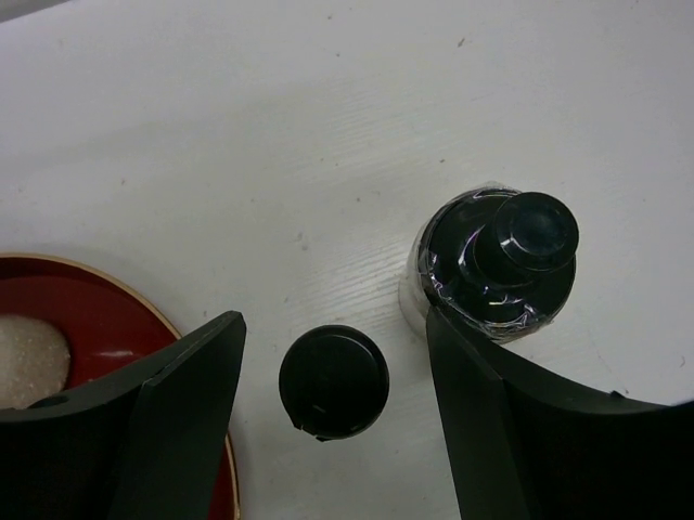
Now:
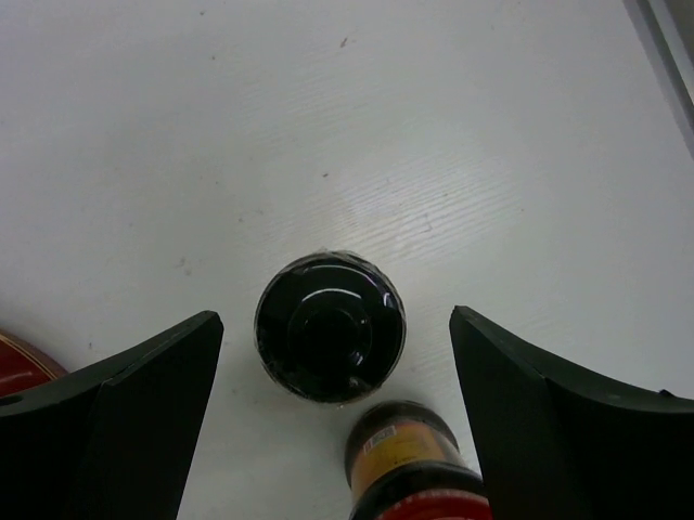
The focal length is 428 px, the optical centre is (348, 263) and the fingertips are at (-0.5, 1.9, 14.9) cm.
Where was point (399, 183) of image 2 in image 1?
[516, 170]
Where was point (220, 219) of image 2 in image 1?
[338, 198]
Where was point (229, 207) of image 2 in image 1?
[347, 187]
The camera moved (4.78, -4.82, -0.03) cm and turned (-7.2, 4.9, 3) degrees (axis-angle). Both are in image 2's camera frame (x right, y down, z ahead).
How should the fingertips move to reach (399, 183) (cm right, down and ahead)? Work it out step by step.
Match in image 1: (516, 170)
Lens distortion: small
Without the rotation = (516, 170) rotated by (7.2, -4.9, -3) degrees = (474, 108)
Disparity in x = 474 - 399 = 75 px
Pixels from centre = 474 - 348 = 126 px
Depth = (focal length * move right - pixels from centre * move ahead) / disparity = (428 * 4.78 - 126 * (-0.03)) / 75 = (2045.84 - (-3.78)) / 75 = 2049.62 / 75 = 27.3 cm
Right of the camera = (x - centre x) * depth / focal length = (399 - 348) * 27.3 / 428 = 3.3 cm
Down from the camera = (y - centre y) * depth / focal length = (183 - 263) * 27.3 / 428 = -5.1 cm
Offset = (right, down, depth) - fingertips = (3.3, -5.1, 27.3) - (-0.5, 1.9, 14.9) = (3.8, -7.0, 12.4) cm
Would the fingertips close on that exact spot? no
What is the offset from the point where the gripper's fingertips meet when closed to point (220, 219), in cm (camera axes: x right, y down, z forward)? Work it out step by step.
Match in image 1: (338, 198)
Lens distortion: small
Without the rotation = (338, 198) rotated by (7.2, -4.9, -3) degrees = (295, 143)
Disparity in y = 143 - 219 = -76 px
Pixels from centre = 143 - 263 = -120 px
Depth = (focal length * move down - pixels from centre * move ahead) / disparity = (428 * (-4.82) - (-120) * (-0.03)) / (-76) = (-2062.96 - 3.6) / (-76) = -2066.56 / (-76) = 27.2 cm
Right of the camera = (x - centre x) * depth / focal length = (220 - 348) * 27.2 / 428 = -8.1 cm
Down from the camera = (y - centre y) * depth / focal length = (219 - 263) * 27.2 / 428 = -2.8 cm
Offset = (right, down, depth) - fingertips = (-8.1, -2.8, 27.2) - (-0.5, 1.9, 14.9) = (-7.6, -4.7, 12.3) cm
Would the fingertips close on that exact spot? no
